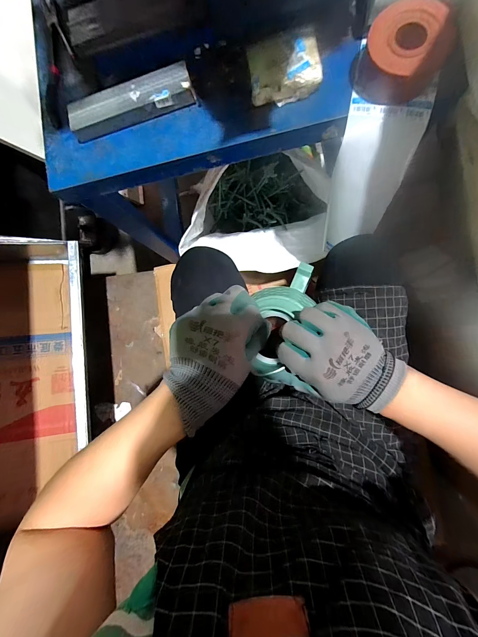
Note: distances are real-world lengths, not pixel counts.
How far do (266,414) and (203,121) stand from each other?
0.480 metres

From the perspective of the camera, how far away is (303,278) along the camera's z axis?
1.298ft

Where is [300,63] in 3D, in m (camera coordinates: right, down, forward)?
(0.084, -0.351, 0.364)

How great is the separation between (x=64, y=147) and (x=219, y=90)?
27.8 centimetres

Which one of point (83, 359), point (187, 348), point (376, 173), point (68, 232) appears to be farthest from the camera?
point (68, 232)

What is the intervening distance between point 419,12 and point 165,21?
13.48 inches

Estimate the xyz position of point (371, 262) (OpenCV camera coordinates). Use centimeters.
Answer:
(29.9, -12.6, 59.6)

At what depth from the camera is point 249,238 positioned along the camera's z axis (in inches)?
31.85

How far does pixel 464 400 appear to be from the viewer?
279 millimetres

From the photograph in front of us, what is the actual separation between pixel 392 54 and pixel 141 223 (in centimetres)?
53.4

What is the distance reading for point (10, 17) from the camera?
2.717 feet

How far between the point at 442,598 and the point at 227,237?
796 millimetres

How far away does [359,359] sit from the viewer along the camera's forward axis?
26.6 centimetres

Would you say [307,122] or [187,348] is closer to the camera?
[187,348]

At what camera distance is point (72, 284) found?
736mm

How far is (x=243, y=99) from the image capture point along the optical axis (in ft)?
1.327

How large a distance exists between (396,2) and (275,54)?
153 millimetres

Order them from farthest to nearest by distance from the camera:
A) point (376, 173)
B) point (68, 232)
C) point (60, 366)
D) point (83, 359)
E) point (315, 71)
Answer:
1. point (68, 232)
2. point (60, 366)
3. point (83, 359)
4. point (376, 173)
5. point (315, 71)

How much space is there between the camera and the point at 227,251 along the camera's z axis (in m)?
0.770

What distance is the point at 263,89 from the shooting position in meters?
0.377

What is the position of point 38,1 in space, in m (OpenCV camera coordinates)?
(-0.356, -0.564, 0.470)

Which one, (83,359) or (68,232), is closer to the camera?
(83,359)
